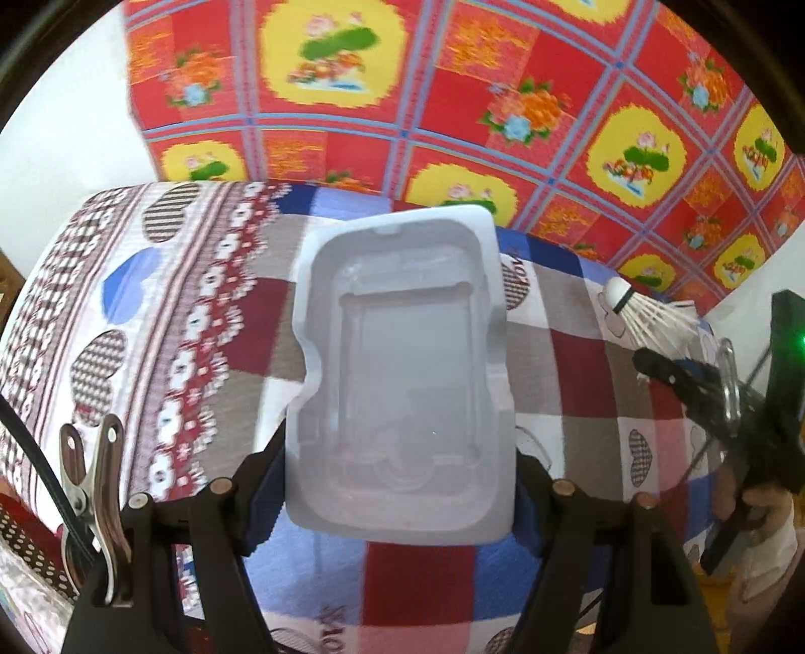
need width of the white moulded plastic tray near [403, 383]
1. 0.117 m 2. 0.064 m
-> 2.
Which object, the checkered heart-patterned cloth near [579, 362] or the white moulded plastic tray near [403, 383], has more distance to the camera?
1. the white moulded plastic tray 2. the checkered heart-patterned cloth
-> 2.
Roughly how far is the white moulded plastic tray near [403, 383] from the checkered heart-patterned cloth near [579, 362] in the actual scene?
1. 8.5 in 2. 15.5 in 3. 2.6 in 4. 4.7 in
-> 1.
